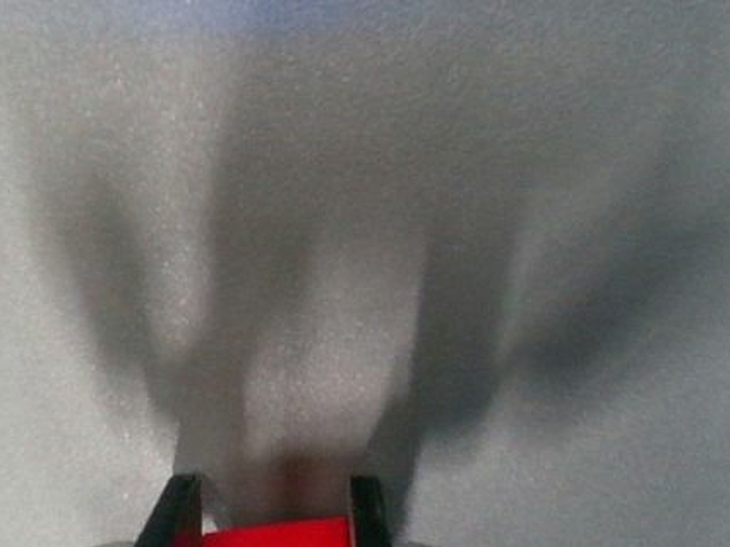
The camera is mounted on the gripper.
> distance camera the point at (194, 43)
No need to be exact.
4 inches
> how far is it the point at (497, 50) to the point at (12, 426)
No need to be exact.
5 inches
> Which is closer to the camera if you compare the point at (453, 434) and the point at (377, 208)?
the point at (377, 208)
